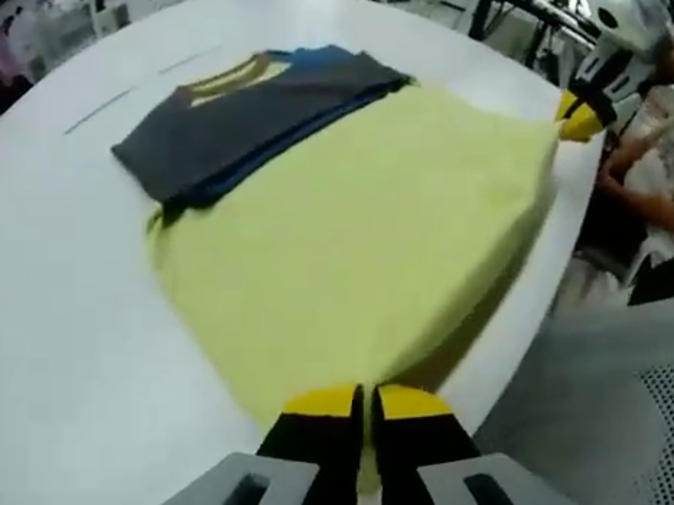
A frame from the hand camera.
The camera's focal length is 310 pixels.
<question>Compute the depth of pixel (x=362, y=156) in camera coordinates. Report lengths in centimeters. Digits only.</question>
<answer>25.5</answer>
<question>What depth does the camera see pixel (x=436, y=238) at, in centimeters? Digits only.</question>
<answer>17.9</answer>
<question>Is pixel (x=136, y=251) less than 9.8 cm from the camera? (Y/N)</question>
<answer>N.</answer>
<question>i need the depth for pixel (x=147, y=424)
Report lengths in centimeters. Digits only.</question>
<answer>14.6</answer>
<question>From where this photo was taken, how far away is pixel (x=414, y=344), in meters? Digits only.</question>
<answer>0.130</answer>
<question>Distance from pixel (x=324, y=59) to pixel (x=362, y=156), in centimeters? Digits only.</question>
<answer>20.5</answer>
